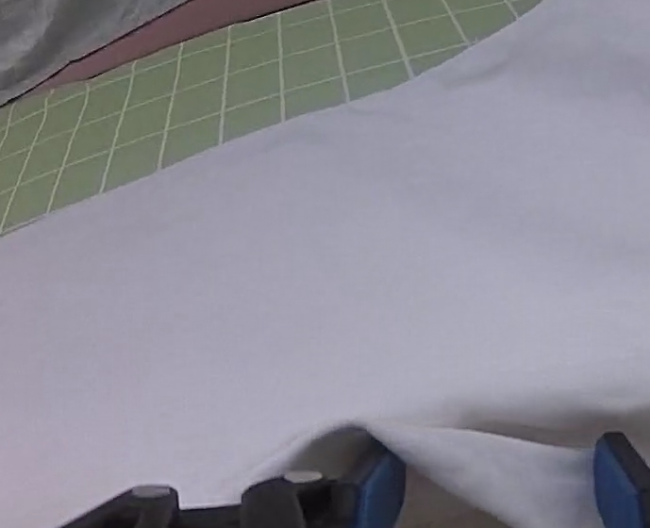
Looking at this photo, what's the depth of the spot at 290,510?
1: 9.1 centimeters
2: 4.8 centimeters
1
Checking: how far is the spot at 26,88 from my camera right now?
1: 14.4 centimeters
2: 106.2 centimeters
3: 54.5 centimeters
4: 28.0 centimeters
3
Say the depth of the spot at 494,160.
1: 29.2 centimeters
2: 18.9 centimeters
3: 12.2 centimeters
1
